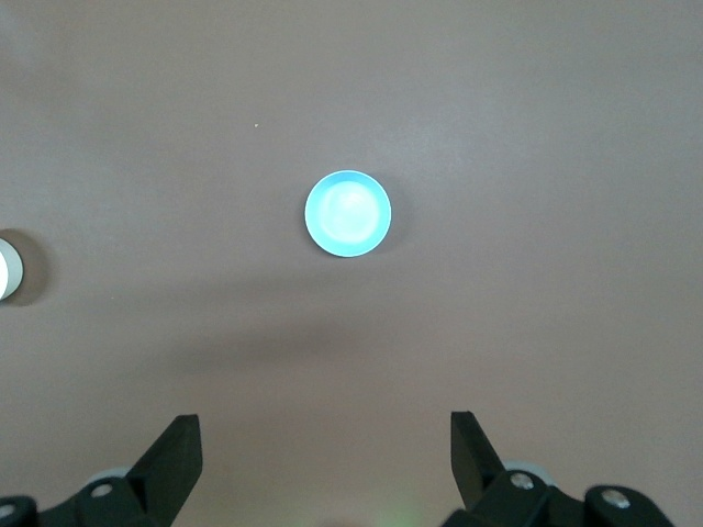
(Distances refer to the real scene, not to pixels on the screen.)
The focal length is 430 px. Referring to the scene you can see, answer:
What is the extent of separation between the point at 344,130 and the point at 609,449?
2.162ft

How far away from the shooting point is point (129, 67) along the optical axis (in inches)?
24.05

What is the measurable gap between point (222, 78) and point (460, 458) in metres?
0.622

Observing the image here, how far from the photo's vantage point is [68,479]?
70.2cm

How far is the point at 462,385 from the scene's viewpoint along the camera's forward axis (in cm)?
67.1

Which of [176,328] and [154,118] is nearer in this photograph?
[154,118]

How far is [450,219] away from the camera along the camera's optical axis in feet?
2.087

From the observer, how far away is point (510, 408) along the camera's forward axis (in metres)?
0.676

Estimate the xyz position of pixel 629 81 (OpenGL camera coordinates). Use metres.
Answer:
(0.396, 0.264, -0.605)

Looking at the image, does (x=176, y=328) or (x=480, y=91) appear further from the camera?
(x=176, y=328)

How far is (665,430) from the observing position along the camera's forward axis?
26.69 inches

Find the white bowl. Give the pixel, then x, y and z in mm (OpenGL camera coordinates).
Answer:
(6, 268), at (-497, -5, -601)

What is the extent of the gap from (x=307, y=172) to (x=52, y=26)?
41.8 cm

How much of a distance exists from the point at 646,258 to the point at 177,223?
713 millimetres

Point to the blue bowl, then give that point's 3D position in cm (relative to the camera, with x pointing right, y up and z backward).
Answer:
(347,214), at (-1.0, 7.4, -62.3)

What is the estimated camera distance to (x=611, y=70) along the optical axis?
0.603 m

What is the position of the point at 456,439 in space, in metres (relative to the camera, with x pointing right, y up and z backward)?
(0.035, -0.059, -0.144)

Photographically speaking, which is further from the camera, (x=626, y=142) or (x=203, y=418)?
(x=203, y=418)

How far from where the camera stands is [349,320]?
0.660 metres
